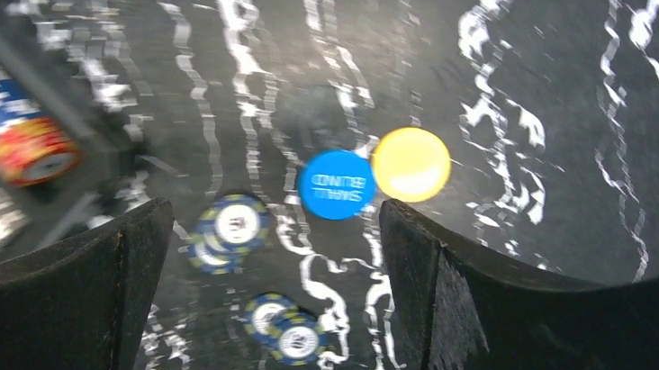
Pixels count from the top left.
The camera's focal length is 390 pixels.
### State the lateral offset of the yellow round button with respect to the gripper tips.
right 8.8 cm

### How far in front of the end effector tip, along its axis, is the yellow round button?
8.4 cm

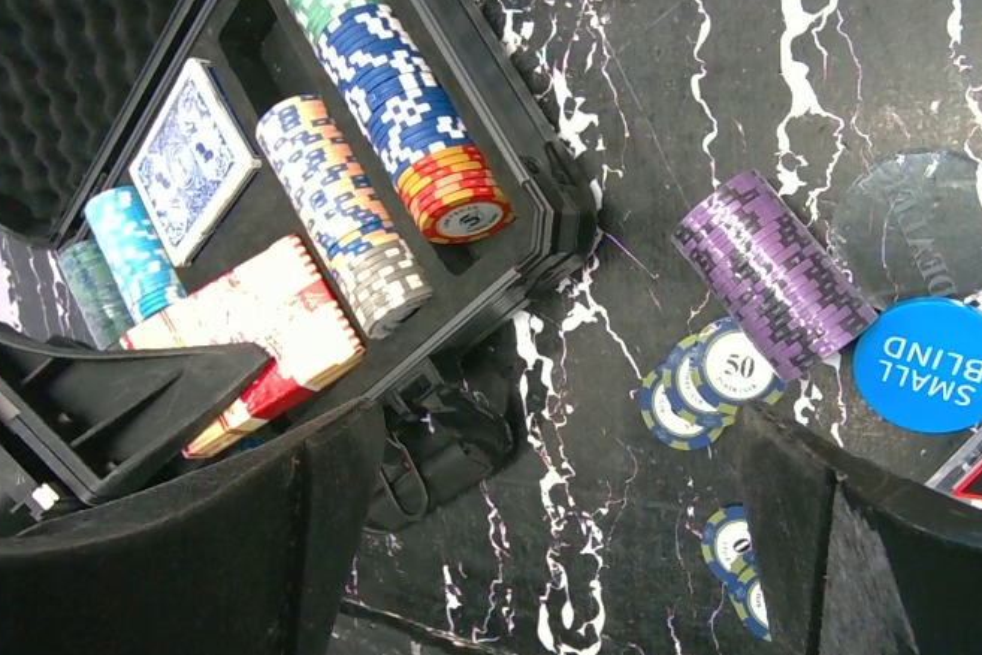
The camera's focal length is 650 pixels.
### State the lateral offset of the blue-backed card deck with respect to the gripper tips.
left 19.0 cm

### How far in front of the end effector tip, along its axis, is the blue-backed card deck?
19.6 cm

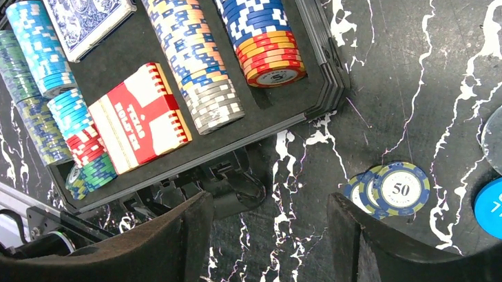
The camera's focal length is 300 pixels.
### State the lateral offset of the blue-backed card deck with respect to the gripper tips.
left 14.8 cm

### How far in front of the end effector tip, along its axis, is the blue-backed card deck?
16.3 cm

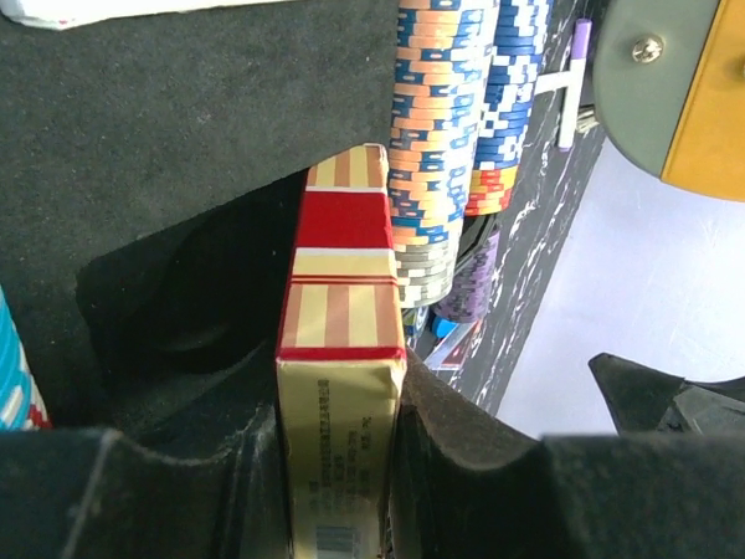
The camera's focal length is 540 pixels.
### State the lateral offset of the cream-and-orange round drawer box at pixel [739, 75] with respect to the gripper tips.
right 29.5 cm

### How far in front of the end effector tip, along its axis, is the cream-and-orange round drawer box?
28.6 cm

